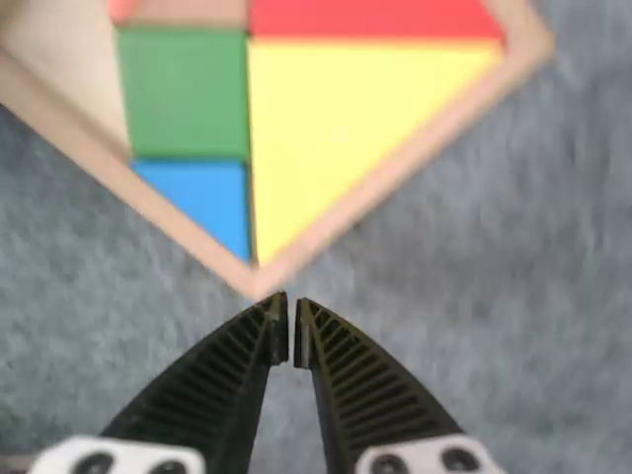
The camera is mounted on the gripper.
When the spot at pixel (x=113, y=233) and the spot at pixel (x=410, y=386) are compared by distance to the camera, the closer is the spot at pixel (x=410, y=386).
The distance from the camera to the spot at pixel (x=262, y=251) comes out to 14 cm.
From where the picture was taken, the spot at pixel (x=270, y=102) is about 13 cm away.
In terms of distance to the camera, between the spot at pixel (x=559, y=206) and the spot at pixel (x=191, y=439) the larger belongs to the spot at pixel (x=559, y=206).
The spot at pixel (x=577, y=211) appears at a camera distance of 15 cm.
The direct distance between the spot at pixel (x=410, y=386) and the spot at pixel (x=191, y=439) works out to 4 cm.
